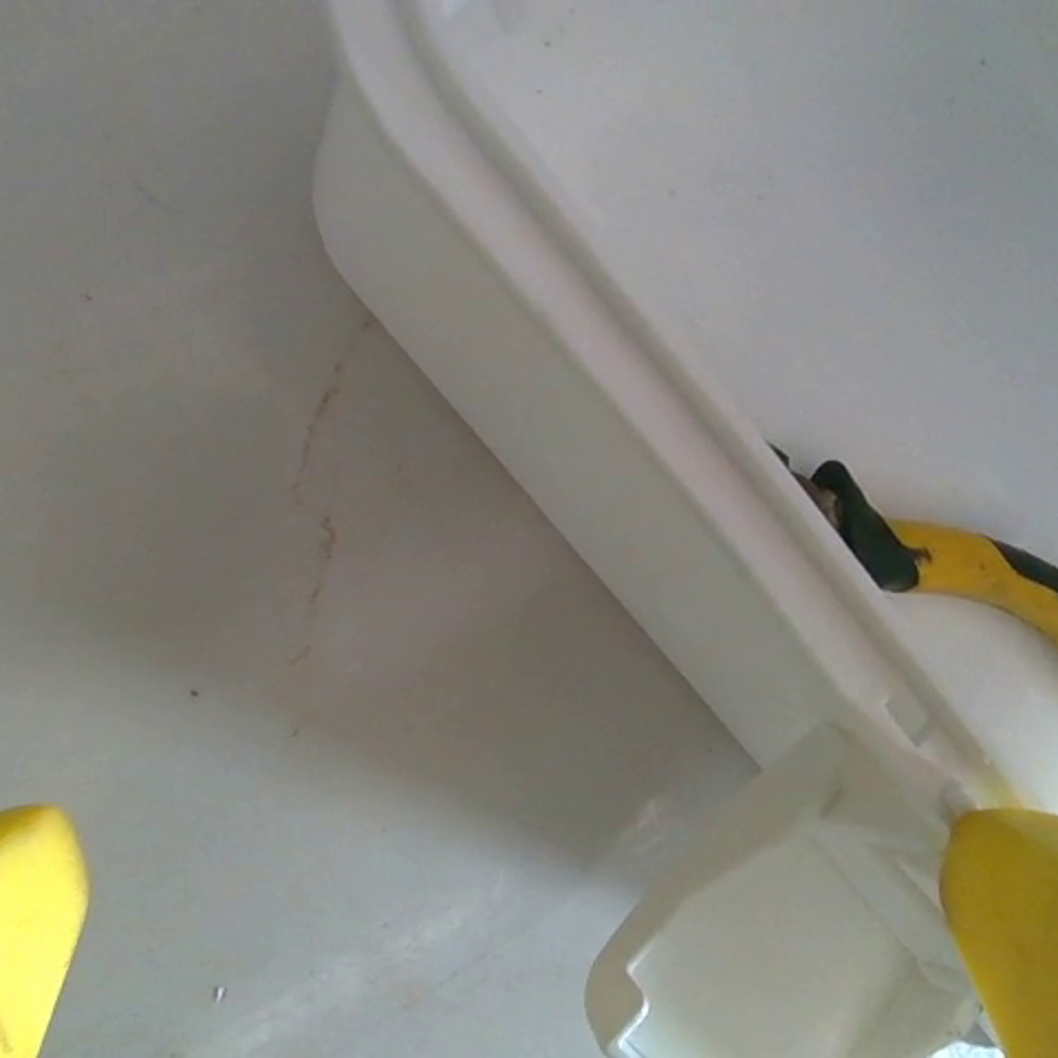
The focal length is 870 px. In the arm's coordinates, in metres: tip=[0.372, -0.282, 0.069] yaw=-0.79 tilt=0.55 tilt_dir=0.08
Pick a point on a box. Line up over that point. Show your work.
Box: at (543, 419)
Spot straight below the gripper: (403, 736)
Offset right in the picture ~ 0.019 m
Offset up in the picture ~ 0.050 m
Picture right, in the arm's axes = (cos(yaw), sin(yaw)) = (cos(-0.79), sin(-0.79)) = (0.704, -0.710)
Picture up, in the arm's axes = (-sin(yaw), cos(yaw)) = (0.710, 0.704)
Move = offset right * picture right + offset up * picture up = 0.019 * (0.704, -0.710) + 0.050 * (0.710, 0.704) = (0.049, 0.022) m
Target = tip + move = (0.372, -0.282) + (0.049, 0.022) = (0.421, -0.260) m
Length of the move = sqrt(0.049**2 + 0.022**2) = 0.054 m
Lined up to begin with (within 0.02 m)? 0.054 >= 0.02, so no
